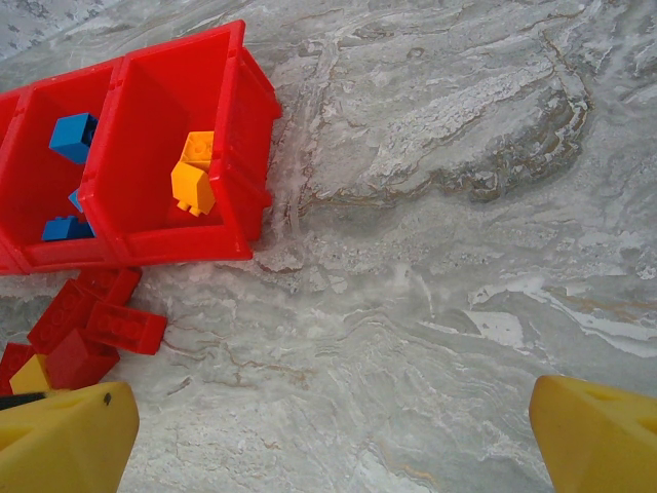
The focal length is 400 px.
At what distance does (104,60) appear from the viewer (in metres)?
0.505

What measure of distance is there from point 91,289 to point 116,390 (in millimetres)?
307

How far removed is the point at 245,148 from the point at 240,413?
0.645ft

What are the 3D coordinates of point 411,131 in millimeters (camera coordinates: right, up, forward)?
(64, 90, 314)

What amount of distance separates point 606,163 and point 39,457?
309mm

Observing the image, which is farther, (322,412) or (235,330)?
(235,330)

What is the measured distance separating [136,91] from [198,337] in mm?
216

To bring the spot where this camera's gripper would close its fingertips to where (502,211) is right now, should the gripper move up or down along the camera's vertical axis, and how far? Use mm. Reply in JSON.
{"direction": "up", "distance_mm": 60}

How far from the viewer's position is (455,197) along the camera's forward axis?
11.20 inches

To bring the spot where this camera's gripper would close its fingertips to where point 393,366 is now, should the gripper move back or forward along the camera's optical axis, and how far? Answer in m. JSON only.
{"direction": "forward", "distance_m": 0.168}

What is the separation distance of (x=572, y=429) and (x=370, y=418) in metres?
0.193

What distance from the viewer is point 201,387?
304 millimetres

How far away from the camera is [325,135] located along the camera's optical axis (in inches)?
13.49

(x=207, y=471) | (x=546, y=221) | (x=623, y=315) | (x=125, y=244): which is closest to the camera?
(x=623, y=315)

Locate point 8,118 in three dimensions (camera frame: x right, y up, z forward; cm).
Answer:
(-33.6, 13.4, 41.5)

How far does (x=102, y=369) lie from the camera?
0.330 meters

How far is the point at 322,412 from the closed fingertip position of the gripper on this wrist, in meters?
0.189

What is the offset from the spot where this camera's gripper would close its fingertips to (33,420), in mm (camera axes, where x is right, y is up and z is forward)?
(-55, 4, -22)

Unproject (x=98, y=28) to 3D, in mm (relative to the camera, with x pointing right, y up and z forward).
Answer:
(-314, 296, 537)

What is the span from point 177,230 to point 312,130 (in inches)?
5.59

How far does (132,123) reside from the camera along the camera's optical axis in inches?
13.26

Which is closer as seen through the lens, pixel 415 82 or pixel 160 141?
pixel 415 82

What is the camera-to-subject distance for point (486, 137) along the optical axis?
29.1cm

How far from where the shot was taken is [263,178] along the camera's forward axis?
1.087 feet

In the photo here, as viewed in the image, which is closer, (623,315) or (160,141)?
(623,315)

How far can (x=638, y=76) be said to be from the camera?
10.55 inches

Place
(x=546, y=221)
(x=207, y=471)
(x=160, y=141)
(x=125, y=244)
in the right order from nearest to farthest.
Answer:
(x=546, y=221), (x=207, y=471), (x=125, y=244), (x=160, y=141)
